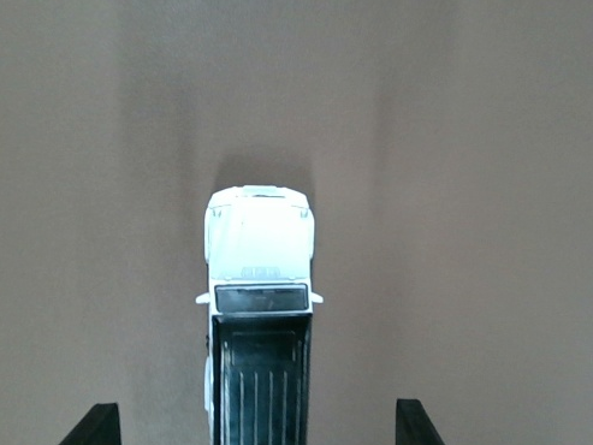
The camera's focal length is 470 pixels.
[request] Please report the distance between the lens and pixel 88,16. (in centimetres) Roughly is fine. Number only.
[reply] 21
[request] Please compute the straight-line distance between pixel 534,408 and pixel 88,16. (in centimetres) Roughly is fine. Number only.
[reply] 32
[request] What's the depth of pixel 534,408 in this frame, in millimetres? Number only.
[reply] 280
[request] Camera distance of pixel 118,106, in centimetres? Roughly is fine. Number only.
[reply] 22
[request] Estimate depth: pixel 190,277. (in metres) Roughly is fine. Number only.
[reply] 0.24
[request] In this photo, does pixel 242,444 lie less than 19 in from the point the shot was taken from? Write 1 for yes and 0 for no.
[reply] 1
